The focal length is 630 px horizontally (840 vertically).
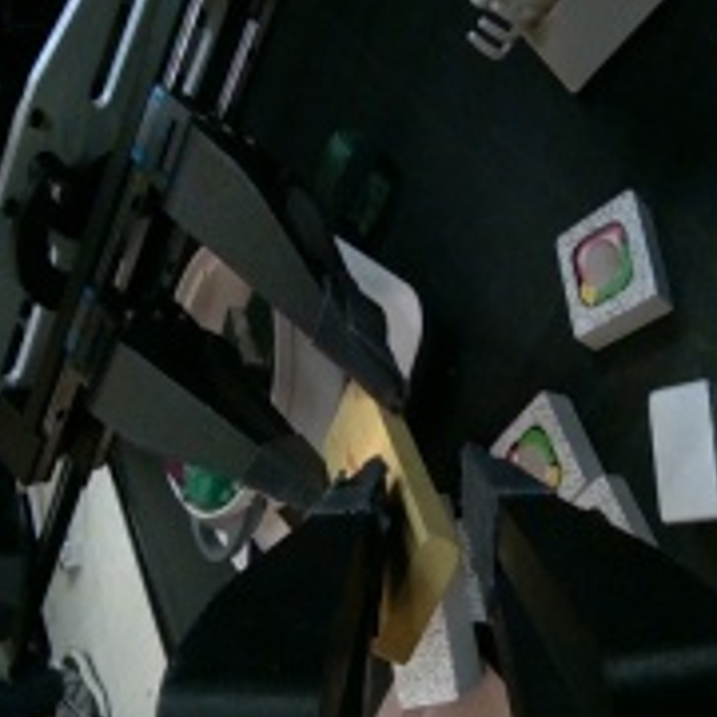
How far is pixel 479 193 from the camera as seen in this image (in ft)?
1.12

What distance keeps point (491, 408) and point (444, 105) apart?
140 millimetres

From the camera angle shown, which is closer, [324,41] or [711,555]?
[711,555]

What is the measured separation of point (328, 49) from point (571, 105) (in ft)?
0.68

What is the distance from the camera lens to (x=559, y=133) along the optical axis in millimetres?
310

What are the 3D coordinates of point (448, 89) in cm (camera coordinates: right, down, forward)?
(5.3, -11.7, 36.8)

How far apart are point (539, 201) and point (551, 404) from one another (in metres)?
0.08

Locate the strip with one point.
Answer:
(420, 519)

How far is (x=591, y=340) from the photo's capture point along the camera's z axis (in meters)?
0.27

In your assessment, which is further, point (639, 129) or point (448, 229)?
point (448, 229)

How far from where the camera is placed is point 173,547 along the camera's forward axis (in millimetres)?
534

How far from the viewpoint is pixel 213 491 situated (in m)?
0.34

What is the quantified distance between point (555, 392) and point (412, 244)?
0.12 meters

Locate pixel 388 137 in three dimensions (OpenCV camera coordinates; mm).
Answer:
(19, -104, 399)

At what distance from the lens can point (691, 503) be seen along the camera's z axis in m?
0.21

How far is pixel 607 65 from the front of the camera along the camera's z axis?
29.6 centimetres

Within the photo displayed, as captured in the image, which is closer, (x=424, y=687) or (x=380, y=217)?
(x=424, y=687)

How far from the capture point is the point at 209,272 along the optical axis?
1.263ft
